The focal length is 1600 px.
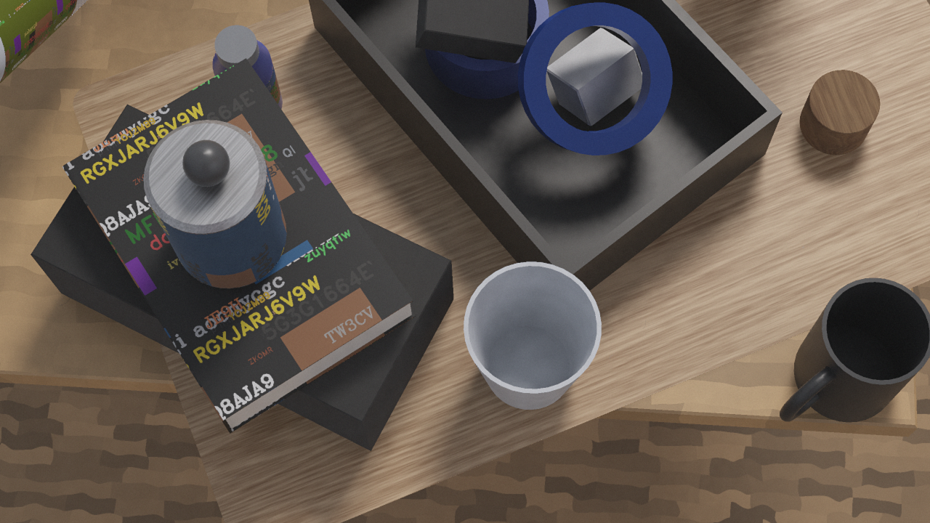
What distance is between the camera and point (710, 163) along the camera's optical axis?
1123 mm

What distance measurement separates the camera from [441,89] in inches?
48.21

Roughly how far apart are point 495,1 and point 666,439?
0.746 meters

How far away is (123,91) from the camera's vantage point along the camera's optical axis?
1.231 metres

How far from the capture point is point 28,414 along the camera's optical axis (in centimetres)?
178.0

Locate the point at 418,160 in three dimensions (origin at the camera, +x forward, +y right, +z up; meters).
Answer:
(1.208, -0.035, 0.076)

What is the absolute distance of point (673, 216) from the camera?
1163 millimetres

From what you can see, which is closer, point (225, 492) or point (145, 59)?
point (225, 492)

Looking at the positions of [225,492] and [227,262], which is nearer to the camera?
[227,262]

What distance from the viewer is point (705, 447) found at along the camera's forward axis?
1757 mm

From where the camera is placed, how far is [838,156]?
3.953 ft

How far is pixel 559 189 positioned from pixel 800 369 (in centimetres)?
22.1

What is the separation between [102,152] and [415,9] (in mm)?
292

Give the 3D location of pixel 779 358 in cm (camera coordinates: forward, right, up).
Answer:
(115.3, 22.6, -7.0)

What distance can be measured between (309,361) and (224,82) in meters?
0.210

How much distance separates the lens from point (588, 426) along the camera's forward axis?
5.796 ft

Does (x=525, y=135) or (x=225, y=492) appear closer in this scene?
(x=225, y=492)
